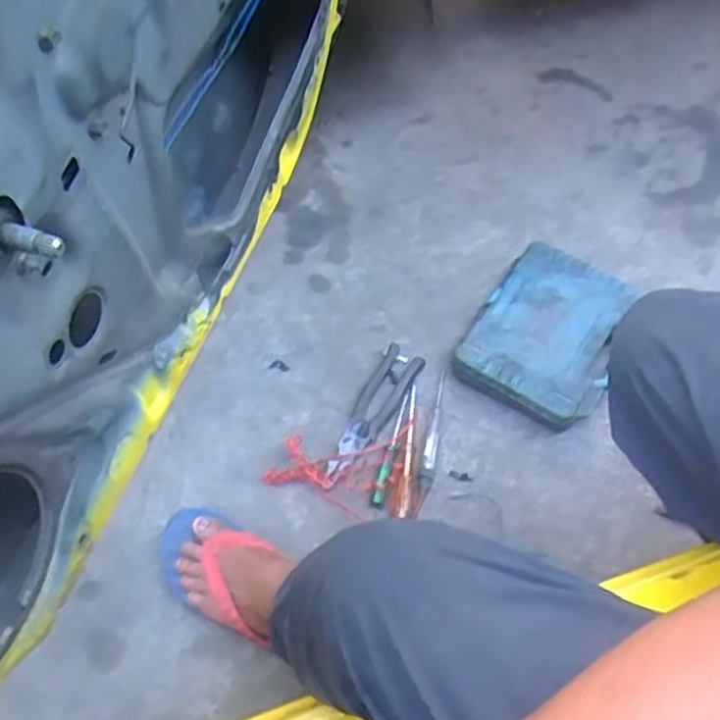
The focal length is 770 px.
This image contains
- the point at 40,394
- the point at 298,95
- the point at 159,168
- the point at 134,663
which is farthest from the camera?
the point at 134,663

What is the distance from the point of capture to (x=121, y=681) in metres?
0.850

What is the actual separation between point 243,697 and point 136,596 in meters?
0.173

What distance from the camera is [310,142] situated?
4.108ft

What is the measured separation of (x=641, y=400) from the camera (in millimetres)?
583

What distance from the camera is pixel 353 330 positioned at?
1.085m

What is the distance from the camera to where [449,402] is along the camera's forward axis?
3.346 ft

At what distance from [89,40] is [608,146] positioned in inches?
38.66

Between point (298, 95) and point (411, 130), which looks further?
point (411, 130)

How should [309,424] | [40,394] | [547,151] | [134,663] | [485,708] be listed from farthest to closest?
[547,151] → [309,424] → [134,663] → [40,394] → [485,708]

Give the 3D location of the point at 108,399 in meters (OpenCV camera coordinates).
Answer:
(-0.186, 0.029, 0.568)

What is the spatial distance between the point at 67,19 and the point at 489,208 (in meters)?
0.809

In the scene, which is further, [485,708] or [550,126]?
[550,126]

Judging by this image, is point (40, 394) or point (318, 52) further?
point (318, 52)

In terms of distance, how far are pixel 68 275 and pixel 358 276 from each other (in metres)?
0.651

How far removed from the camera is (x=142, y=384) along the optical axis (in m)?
0.628

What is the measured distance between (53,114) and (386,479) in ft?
1.974

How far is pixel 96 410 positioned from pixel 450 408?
55.4 cm

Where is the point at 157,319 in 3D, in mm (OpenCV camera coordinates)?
(-165, -33, 626)

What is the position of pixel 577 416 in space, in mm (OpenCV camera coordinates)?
(272, 71, 961)

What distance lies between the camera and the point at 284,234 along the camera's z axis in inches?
45.71

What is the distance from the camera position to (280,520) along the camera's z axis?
36.74 inches

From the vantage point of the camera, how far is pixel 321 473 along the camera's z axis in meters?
0.935
